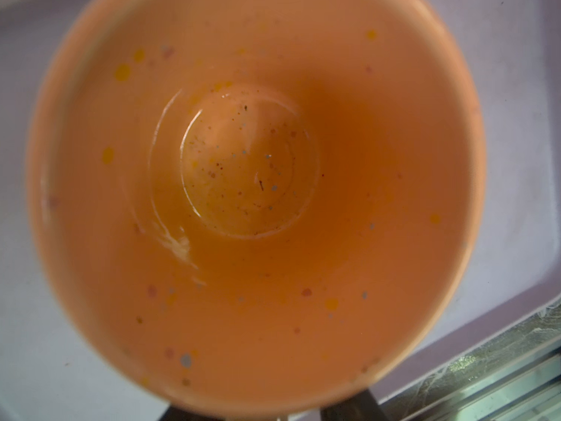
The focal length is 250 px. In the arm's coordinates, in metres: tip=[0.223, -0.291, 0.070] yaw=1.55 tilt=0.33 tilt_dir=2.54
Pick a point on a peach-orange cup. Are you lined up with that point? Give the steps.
Peach-orange cup: pixel (255, 173)
Where the gripper would land: (253, 264)
Offset right in the image: about 0.000 m
Offset up in the image: about 0.053 m
Image right, in the arm's axes = (cos(yaw), sin(yaw)) = (cos(1.55), sin(1.55)) = (0.021, 1.000)
Image up, in the arm's axes = (-sin(yaw), cos(yaw)) = (-1.000, 0.021)
Move = offset right * image right + offset up * image up = 0.000 * (0.021, 1.000) + 0.053 * (-1.000, 0.021) = (-0.053, 0.001) m
Target = tip + move = (0.223, -0.291) + (-0.053, 0.001) = (0.170, -0.290) m
Length of the move = sqrt((-0.053)^2 + 0.001^2) = 0.053 m
Lined up (within 0.02 m)? 0.053 >= 0.02, so no
